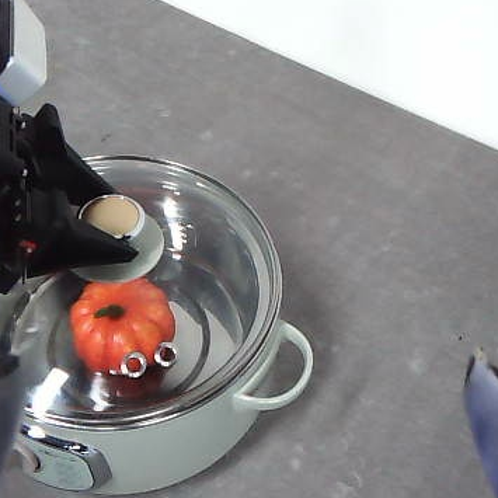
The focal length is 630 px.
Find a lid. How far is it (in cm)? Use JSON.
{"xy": [194, 246], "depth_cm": 55.2}
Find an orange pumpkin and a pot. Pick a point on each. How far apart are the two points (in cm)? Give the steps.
Orange pumpkin: pixel (121, 320), depth: about 47.7 cm
Pot: pixel (194, 435), depth: about 43.1 cm
Offset in the image plane: about 9.4 cm
Depth offset = 47.7 - 43.1 = 4.6 cm
Straight-line distance = sqrt(offset in the image plane^2 + depth offset^2) = sqrt(9.4^2 + 4.6^2) = 10.5 cm
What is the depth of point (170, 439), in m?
0.42
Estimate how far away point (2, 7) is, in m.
0.32
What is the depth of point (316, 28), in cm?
82.5
